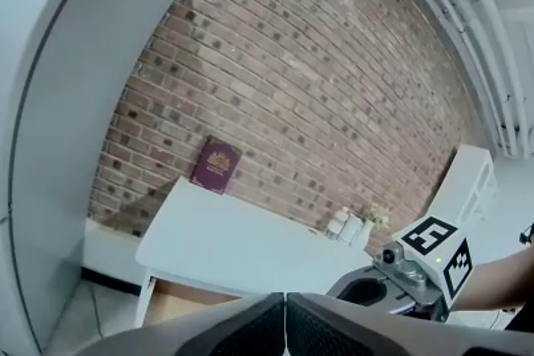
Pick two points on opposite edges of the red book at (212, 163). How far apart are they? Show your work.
True size ≈ 16.5 cm
Edge pixels: (198, 157), (233, 173)
Apparent size = √((233 - 198)² + (173 - 157)²) = 38 px
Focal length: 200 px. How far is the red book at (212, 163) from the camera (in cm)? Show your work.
Distance from the camera = focal length · true size / apparent size = 200 · 16.5 / 38 = 86.8 cm
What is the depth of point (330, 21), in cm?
79.5
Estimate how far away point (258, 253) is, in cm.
60.3
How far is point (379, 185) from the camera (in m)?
1.26
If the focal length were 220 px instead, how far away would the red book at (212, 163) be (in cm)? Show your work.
Distance from the camera = focal length · true size / apparent size = 220 · 16.5 / 38 = 95.5 cm
